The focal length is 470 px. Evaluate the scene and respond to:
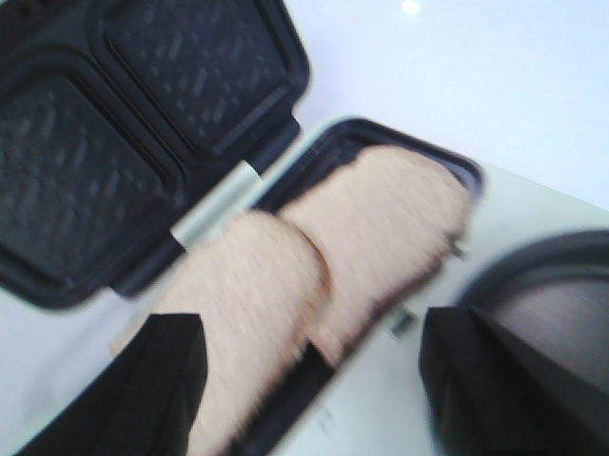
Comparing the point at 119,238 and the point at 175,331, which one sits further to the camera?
the point at 119,238

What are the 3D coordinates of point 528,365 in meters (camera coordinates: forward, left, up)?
(0.079, -0.038, -0.025)

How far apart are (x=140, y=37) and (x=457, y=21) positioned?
33.5 cm

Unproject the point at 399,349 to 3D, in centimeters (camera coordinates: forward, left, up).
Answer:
(25.4, -5.2, -7.1)

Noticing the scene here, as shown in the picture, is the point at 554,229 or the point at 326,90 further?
the point at 326,90

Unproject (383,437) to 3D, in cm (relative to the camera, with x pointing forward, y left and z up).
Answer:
(23.4, -4.1, -10.9)

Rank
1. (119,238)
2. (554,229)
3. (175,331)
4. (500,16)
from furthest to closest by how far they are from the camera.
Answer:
(500,16) → (119,238) → (554,229) → (175,331)

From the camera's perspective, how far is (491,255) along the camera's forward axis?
10.49 inches

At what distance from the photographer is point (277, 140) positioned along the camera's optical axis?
0.36 metres

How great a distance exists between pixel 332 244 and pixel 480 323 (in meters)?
0.19

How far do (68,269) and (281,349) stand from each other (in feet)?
0.47

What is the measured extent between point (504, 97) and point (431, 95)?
61mm

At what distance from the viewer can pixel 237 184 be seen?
0.34 metres

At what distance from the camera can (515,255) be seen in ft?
0.80

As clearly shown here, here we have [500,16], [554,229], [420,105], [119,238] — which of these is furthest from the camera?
[500,16]

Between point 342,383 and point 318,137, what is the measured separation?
0.18 m

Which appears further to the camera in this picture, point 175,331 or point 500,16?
point 500,16

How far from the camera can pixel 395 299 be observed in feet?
0.86

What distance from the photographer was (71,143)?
26.1cm

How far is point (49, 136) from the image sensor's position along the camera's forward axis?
0.25 m

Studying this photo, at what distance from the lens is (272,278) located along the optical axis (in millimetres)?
265

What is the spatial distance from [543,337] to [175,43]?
0.26m

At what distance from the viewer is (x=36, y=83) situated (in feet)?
0.78
